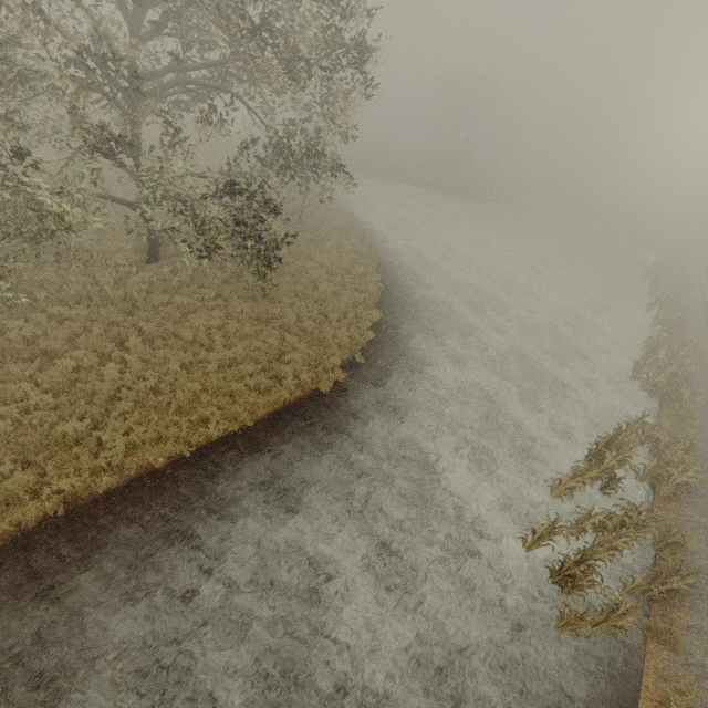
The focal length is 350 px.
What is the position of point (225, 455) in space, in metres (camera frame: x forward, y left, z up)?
(9.57, 3.48, -2.74)

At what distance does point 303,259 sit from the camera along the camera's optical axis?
18719 millimetres

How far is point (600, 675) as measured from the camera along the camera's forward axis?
313 inches

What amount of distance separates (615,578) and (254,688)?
9799 mm

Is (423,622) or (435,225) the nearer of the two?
(423,622)

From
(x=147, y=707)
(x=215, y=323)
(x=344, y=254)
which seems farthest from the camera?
(x=344, y=254)

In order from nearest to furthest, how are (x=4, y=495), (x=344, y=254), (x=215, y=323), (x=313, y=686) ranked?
1. (x=313, y=686)
2. (x=4, y=495)
3. (x=215, y=323)
4. (x=344, y=254)

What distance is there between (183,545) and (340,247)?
59.0 feet

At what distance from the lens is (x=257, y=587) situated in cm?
757

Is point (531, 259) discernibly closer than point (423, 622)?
No

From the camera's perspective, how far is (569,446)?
13836 mm

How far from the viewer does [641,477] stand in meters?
12.8

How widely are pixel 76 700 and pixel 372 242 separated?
23.7 metres

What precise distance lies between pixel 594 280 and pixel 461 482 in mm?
30410

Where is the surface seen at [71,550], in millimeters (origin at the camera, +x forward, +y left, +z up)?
(7137, 5698, -3959)

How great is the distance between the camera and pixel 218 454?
31.3 ft

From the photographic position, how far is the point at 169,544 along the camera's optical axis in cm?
770

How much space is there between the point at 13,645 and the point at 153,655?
2232 millimetres

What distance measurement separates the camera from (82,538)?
734 cm

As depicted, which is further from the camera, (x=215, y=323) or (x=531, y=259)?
(x=531, y=259)
